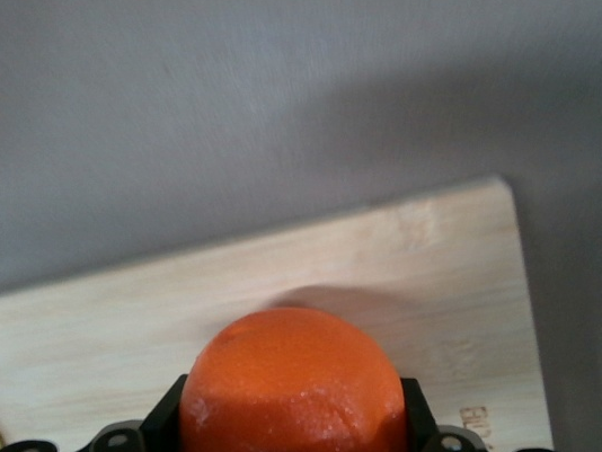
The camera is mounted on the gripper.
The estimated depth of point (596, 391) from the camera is 16.4cm.
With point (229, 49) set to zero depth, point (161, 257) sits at 2.5cm.
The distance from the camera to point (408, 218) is 15.3cm.
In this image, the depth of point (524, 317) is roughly 15.3cm.
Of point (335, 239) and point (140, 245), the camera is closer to point (335, 239).
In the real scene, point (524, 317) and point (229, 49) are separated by 14.4cm, point to point.
